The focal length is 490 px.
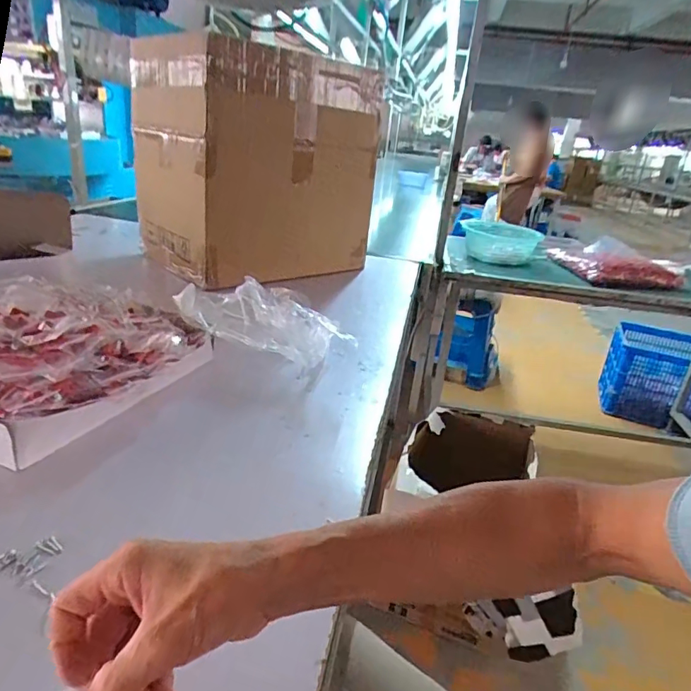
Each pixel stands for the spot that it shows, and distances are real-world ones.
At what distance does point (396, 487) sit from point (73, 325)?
2.592 ft

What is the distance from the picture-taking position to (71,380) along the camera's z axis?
1.839ft

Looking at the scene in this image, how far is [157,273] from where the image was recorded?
4.466ft

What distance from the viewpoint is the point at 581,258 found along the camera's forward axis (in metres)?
1.80

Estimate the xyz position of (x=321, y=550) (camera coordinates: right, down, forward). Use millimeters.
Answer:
(-15, 126, 301)

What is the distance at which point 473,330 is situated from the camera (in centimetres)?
264.9

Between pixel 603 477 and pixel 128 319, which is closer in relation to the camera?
pixel 128 319

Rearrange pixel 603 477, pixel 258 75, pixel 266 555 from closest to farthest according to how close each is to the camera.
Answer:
pixel 266 555 → pixel 258 75 → pixel 603 477

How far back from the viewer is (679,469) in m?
2.11

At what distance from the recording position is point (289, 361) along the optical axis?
2.588 feet

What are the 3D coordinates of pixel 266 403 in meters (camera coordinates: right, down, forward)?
(-0.118, 0.086, 0.727)

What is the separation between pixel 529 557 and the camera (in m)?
0.34

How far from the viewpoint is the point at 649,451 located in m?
2.11

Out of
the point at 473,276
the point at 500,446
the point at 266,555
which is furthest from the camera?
the point at 473,276

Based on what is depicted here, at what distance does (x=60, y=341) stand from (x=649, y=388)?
2.71 meters

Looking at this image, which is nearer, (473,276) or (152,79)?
(152,79)

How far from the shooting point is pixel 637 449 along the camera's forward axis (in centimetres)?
212.1

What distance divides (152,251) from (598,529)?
1.29 m

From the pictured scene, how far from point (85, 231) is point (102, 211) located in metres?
0.25

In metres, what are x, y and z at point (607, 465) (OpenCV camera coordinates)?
(1.136, 0.520, 2.132)

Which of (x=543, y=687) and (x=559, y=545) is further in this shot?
(x=543, y=687)

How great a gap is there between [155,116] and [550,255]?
144.7 centimetres

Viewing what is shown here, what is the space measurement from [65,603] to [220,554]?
89 mm
